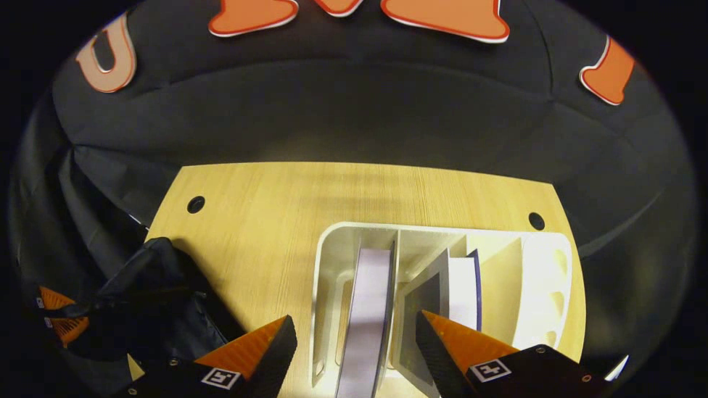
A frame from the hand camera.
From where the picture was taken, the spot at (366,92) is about 35 cm away.
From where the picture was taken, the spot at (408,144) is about 47 cm away.
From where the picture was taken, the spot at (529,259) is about 25 cm away.
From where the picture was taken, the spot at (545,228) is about 43 cm away.
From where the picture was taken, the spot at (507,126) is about 36 cm away.
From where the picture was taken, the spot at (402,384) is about 27 cm away.
